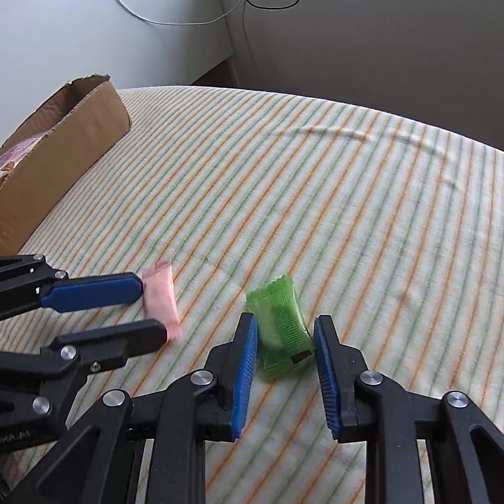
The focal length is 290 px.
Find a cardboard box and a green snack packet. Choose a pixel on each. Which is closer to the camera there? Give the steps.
Cardboard box: pixel (86, 117), depth ≈ 19.8 cm
Green snack packet: pixel (284, 337), depth ≈ 12.0 cm
Compare the depths: 12.0 < 19.8
Closer: green snack packet
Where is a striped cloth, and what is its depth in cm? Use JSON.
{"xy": [472, 272], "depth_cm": 12.6}
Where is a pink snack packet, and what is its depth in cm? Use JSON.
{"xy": [158, 293], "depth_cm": 14.9}
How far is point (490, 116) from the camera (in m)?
0.421
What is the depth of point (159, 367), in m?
0.128
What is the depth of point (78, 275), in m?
0.167
